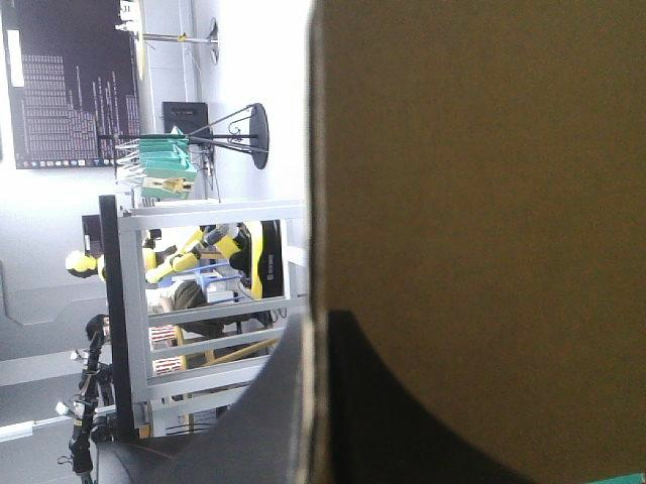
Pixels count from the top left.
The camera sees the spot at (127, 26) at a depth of 454 cm.
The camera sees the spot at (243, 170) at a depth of 385 cm.
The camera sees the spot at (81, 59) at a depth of 454 cm.
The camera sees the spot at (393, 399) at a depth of 8 cm.
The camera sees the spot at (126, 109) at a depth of 468 cm.
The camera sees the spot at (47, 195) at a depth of 444 cm.
